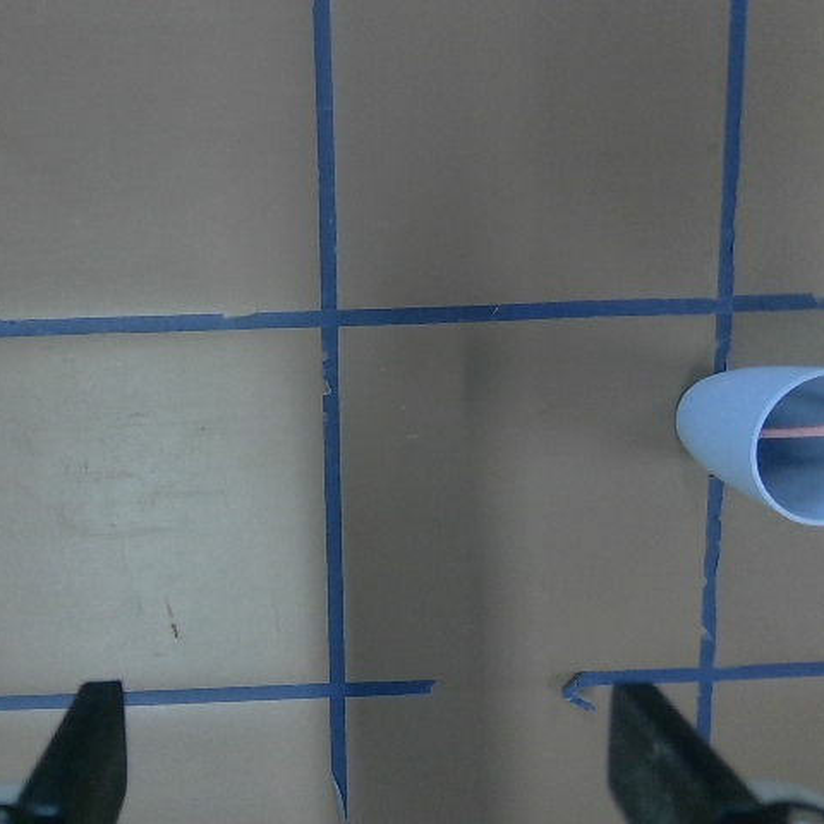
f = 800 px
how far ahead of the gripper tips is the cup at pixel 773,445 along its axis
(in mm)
320 mm.
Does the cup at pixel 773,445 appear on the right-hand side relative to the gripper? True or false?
True.
